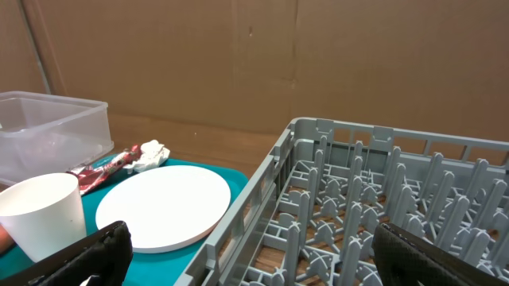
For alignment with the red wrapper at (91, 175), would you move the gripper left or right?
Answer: left
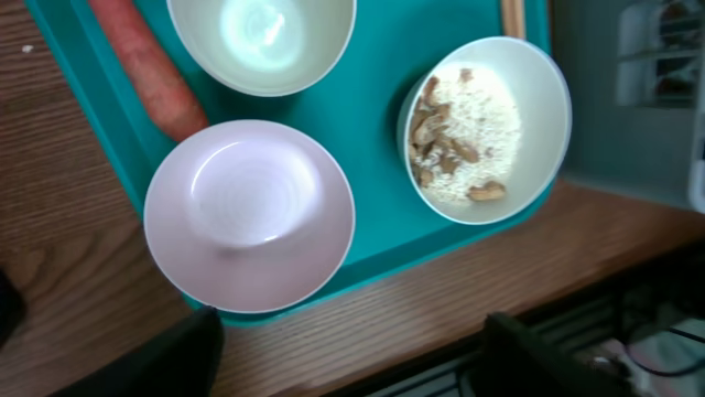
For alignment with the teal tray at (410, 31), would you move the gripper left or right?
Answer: right
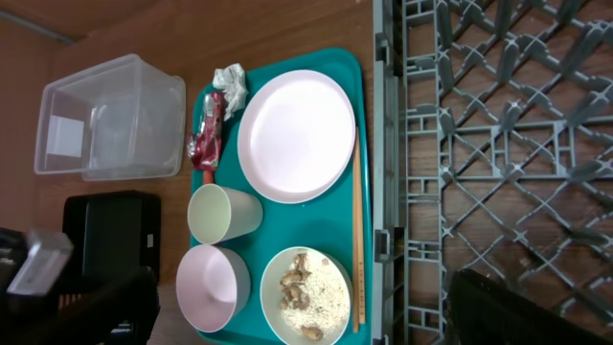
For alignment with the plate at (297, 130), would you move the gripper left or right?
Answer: left
